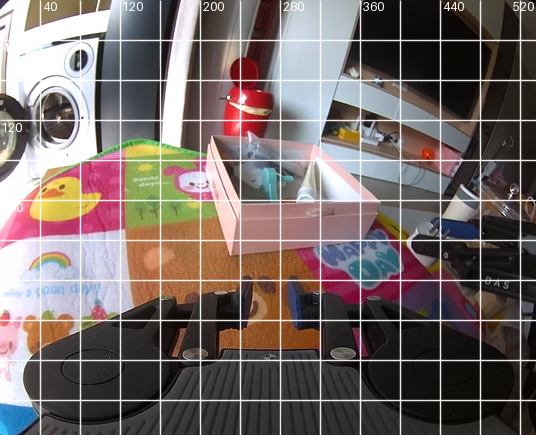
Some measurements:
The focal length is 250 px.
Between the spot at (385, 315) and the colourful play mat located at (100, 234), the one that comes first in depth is the spot at (385, 315).
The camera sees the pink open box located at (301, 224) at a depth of 28.3 centimeters.
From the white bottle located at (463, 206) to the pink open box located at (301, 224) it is 42.6 centimeters.
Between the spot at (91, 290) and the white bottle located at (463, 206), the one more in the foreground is the spot at (91, 290).
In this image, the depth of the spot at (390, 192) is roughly 196.2 centimeters.
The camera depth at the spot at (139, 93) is 98.2 centimeters.
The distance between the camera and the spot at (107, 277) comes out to 21.0 centimeters.
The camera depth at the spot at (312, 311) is 10.1 centimeters.
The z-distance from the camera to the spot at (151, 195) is 33.1 centimeters.
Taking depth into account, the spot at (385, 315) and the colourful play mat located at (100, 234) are 29.8 centimeters apart.
